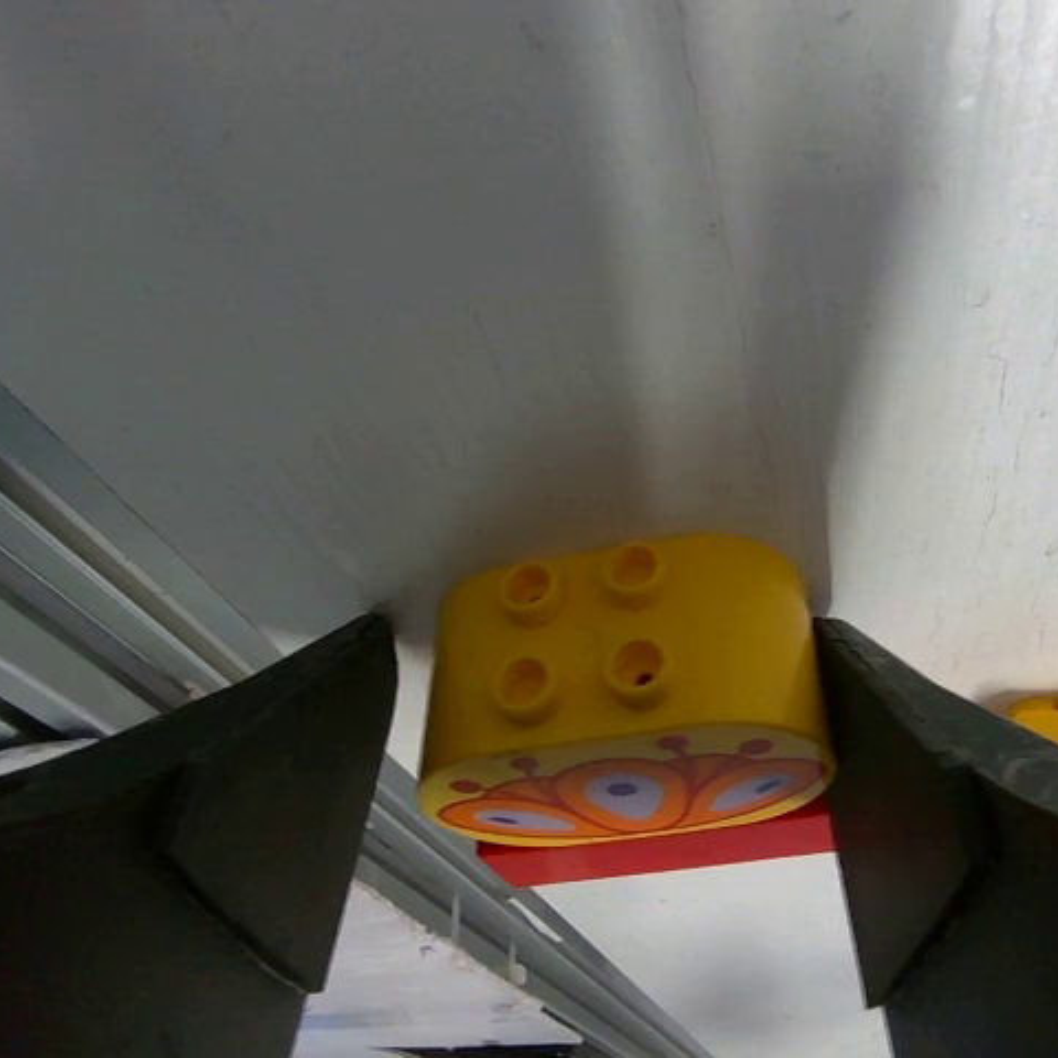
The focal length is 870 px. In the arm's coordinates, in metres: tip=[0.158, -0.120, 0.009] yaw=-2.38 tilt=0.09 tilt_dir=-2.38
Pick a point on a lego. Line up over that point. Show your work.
Lego: at (624, 693)
Going straight down, the gripper lands at: (598, 634)
Offset right in the image ≈ 0.002 m
Offset up in the image ≈ 0.027 m (measured parallel to the ground, though from here the point appears below the landing spot)
Image right, in the arm's axes = (cos(yaw), sin(yaw)) = (cos(-2.38), sin(-2.38)) = (-0.724, -0.690)
Image up, in the arm's axes = (-sin(yaw), cos(yaw)) = (0.690, -0.724)
Move = offset right × image right + offset up × image up = 0.002 × (-0.724, -0.690) + 0.027 × (0.690, -0.724) = (0.017, -0.021) m
Goal = tip + move = (0.158, -0.120) + (0.017, -0.021) = (0.175, -0.141) m
Distance to move = √(0.017² + (-0.021)²) = 0.027 m
Lined up before moving (within 0.02 m)? 0.027 ≥ 0.02, so no
